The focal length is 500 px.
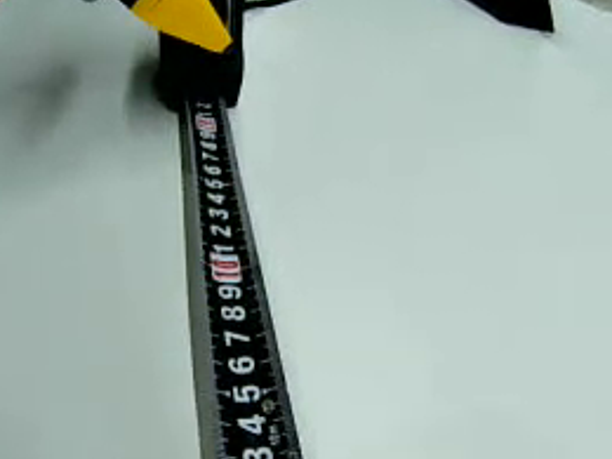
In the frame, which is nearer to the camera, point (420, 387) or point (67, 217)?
point (420, 387)

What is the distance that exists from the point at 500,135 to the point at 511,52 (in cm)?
16.6

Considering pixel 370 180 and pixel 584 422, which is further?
pixel 370 180

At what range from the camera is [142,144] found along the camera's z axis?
24.2 cm

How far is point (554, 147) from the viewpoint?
0.290m

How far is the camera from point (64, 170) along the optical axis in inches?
8.81

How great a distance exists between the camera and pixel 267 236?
203 millimetres

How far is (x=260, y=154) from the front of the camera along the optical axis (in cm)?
24.4

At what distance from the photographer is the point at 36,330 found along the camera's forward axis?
158 mm

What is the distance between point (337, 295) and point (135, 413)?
0.084 m

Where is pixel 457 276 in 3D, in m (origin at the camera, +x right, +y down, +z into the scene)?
(0.063, 0.019, 0.199)

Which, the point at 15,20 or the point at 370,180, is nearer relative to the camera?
the point at 370,180

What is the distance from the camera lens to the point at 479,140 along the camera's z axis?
0.915 ft

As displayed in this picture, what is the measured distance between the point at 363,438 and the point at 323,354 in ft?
0.108

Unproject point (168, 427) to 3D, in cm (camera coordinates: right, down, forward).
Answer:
(-4.2, 6.0, 14.0)

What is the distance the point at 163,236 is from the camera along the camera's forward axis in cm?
19.8

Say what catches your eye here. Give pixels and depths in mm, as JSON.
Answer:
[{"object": "blade", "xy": [234, 349], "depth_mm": 150}]

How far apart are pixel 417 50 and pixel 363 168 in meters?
0.176
